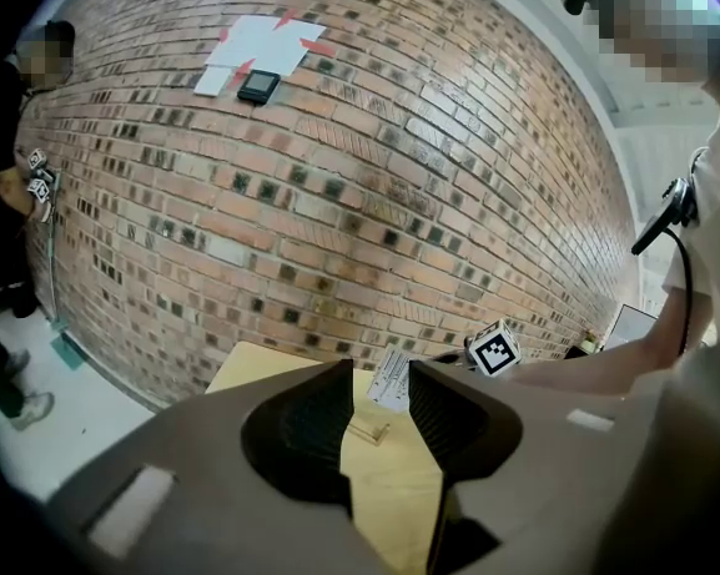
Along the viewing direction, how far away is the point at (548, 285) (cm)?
63.5 cm
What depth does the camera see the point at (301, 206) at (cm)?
42.8 cm
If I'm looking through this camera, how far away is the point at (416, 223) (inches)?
18.7 in
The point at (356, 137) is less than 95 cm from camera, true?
Yes
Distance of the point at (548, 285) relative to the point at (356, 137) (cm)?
99.5 cm
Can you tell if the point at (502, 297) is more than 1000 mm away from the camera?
No
